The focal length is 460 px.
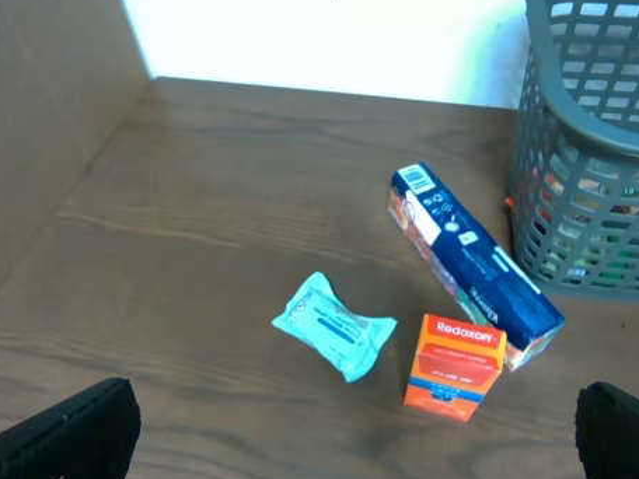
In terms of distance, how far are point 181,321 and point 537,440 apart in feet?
1.362

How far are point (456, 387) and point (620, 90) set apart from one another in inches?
17.13

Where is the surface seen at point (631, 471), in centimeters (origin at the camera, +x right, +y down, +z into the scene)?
(5.4, 4.0, 7.4)

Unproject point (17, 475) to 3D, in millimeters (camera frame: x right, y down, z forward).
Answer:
(-43, 34, 67)

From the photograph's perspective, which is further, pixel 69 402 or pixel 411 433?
pixel 411 433

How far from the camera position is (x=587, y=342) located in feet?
1.619

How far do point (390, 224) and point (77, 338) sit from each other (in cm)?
41.1

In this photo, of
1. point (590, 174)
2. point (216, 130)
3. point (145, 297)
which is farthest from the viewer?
point (216, 130)

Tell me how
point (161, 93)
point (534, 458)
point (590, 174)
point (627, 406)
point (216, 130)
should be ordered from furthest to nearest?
point (161, 93), point (216, 130), point (534, 458), point (590, 174), point (627, 406)

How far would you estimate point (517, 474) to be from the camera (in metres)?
0.423

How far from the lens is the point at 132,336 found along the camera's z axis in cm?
55.2

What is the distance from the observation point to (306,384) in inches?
19.59

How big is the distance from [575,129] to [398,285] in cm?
29.2

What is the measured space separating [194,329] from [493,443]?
1.162 feet

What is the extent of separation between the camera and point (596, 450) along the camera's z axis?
0.083m

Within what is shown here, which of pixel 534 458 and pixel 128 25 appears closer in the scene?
pixel 534 458

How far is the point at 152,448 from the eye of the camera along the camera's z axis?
0.473 meters

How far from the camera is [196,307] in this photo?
56.8cm

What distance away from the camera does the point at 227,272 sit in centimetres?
59.5

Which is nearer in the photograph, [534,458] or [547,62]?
[547,62]

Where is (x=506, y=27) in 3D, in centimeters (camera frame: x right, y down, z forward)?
(27.4, -31.1, 64.5)

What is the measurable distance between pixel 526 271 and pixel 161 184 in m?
0.525

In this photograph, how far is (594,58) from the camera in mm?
519
